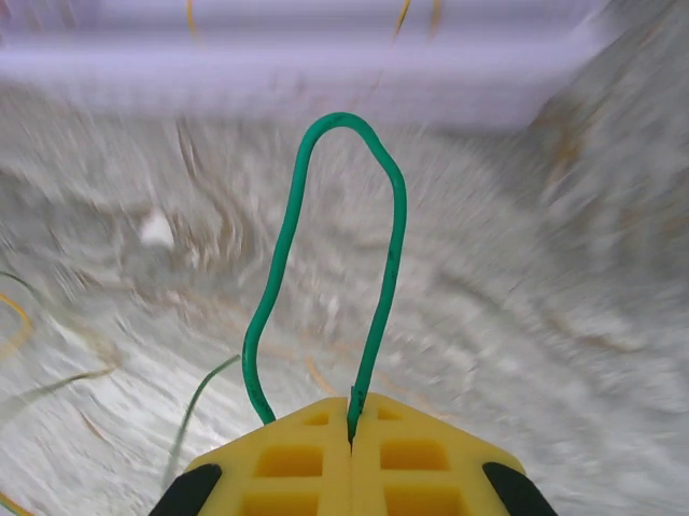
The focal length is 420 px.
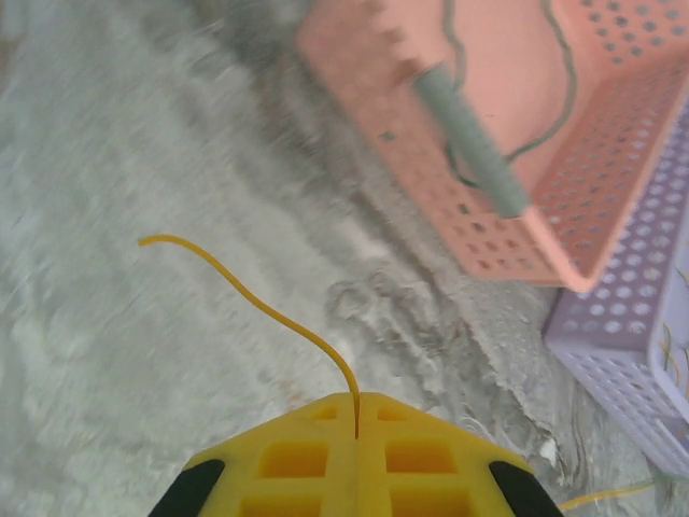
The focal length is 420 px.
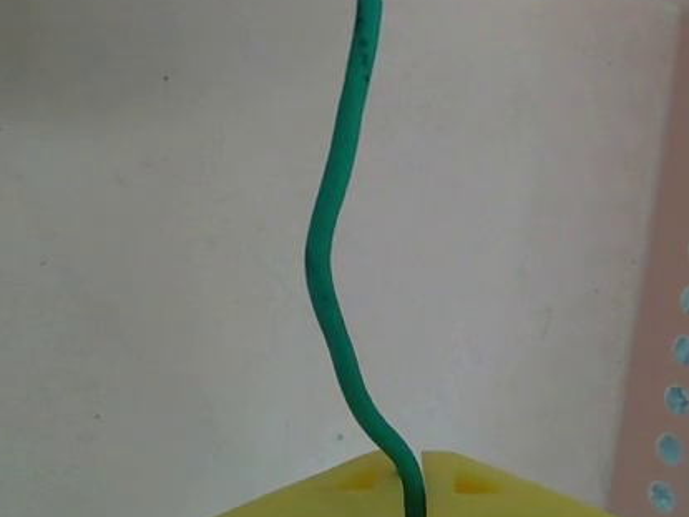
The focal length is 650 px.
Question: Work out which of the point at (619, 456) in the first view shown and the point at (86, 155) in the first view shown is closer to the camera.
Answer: point at (619, 456) in the first view shown

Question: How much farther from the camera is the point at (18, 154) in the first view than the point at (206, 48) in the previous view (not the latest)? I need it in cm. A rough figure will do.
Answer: 4

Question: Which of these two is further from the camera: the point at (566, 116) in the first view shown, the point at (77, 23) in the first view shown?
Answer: point at (77, 23) in the first view shown

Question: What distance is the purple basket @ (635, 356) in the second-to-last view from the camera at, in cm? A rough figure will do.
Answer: 26

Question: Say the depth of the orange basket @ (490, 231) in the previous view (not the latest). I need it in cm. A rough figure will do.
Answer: 23

